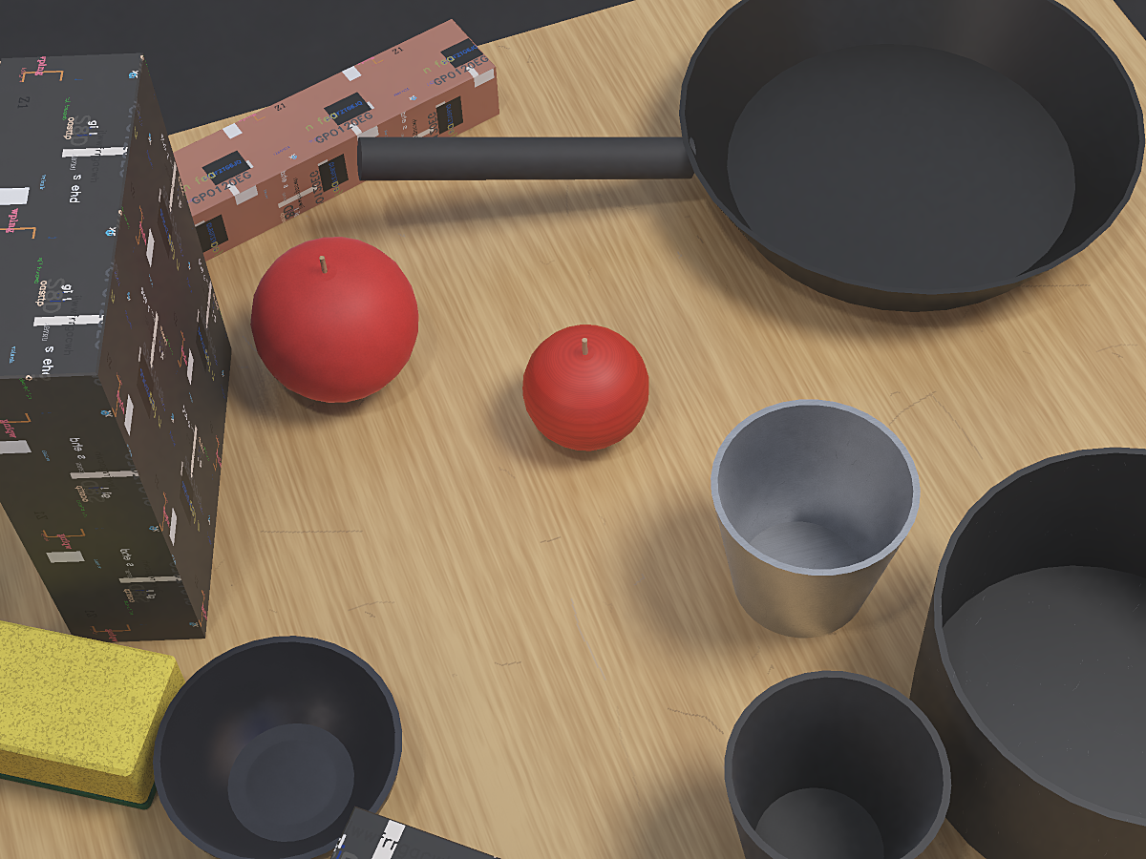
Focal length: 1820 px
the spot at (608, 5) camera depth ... 192.9 cm
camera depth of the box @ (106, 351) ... 67.5 cm
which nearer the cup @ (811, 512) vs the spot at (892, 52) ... the cup @ (811, 512)
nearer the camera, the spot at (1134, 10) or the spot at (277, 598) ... the spot at (277, 598)
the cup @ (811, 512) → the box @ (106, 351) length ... 34.1 cm
